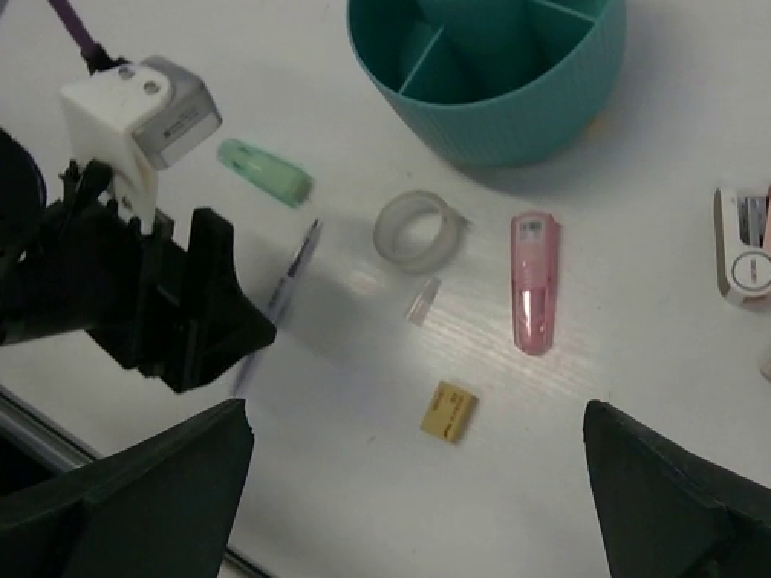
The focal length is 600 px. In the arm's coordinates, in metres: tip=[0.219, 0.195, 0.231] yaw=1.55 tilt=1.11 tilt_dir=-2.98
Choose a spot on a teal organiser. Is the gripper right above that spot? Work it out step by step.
Teal organiser: at (497, 71)
Going straight down, the gripper lands at: (558, 444)
Gap right in the picture ≈ -0.018 m
Gap up in the picture ≈ 0.208 m
Picture right, in the arm's axes = (cos(yaw), sin(yaw)) = (cos(1.55), sin(1.55)) = (0.021, 1.000)
Picture up, in the arm's axes = (-sin(yaw), cos(yaw)) = (-1.000, 0.021)
Move = gap right × picture right + gap up × picture up = -0.018 × (0.021, 1.000) + 0.208 × (-1.000, 0.021) = (-0.208, -0.014) m
Target = tip + move = (0.219, 0.195) + (-0.208, -0.014) = (0.011, 0.181) m
Distance to move = √((-0.208)² + (-0.014)²) = 0.208 m
Lined up (within 0.02 m)? 0.208 ≥ 0.02, so no
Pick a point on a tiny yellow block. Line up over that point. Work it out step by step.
Tiny yellow block: at (447, 418)
Going straight down, the gripper lands at: (558, 444)
Gap right in the picture ≈ -0.063 m
Gap up in the picture ≈ 0.016 m
Picture right, in the arm's axes = (cos(yaw), sin(yaw)) = (cos(1.55), sin(1.55)) = (0.021, 1.000)
Picture up, in the arm's axes = (-sin(yaw), cos(yaw)) = (-1.000, 0.021)
Move = gap right × picture right + gap up × picture up = -0.063 × (0.021, 1.000) + 0.016 × (-1.000, 0.021) = (-0.017, -0.063) m
Target = tip + move = (0.219, 0.195) + (-0.017, -0.063) = (0.202, 0.132) m
Distance to move = √((-0.017)² + (-0.063)²) = 0.065 m
Lined up to begin with (within 0.02 m)? 0.065 ≥ 0.02, so no
